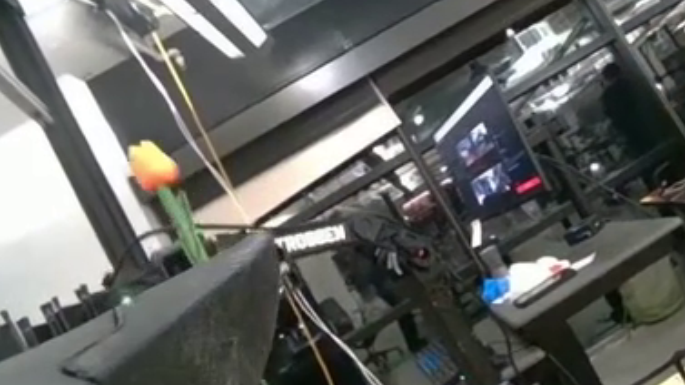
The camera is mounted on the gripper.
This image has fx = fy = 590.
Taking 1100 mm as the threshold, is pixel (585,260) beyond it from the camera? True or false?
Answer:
True.
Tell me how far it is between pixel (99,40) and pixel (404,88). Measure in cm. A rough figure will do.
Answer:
About 182 cm.
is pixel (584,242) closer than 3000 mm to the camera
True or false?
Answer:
True.
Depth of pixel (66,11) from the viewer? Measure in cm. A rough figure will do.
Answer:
About 365 cm.
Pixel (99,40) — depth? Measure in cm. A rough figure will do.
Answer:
About 370 cm.
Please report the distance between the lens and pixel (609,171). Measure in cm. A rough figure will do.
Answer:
About 337 cm.
